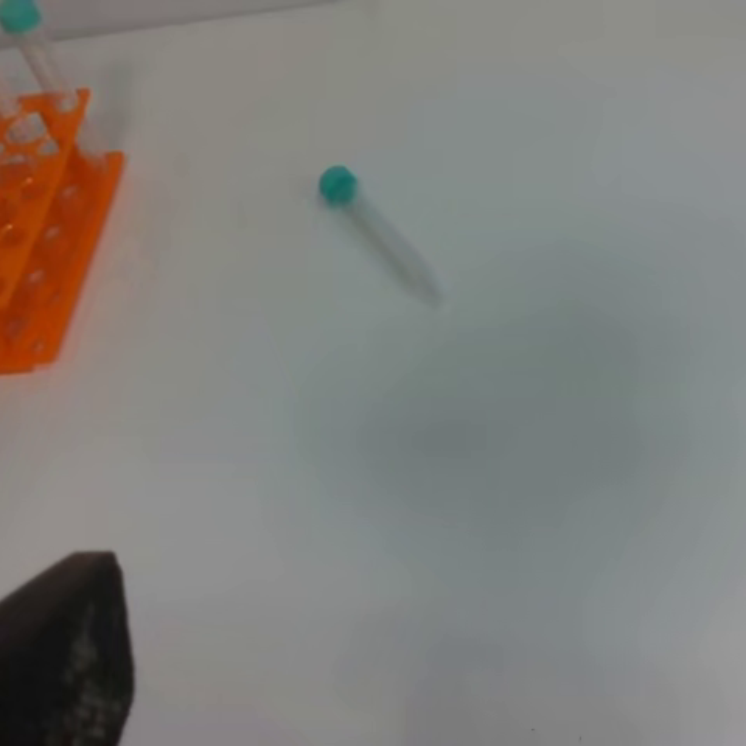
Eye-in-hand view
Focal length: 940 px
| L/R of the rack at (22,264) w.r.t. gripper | left |
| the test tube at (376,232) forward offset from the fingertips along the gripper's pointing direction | 44 centimeters |
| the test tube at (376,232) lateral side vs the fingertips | left |
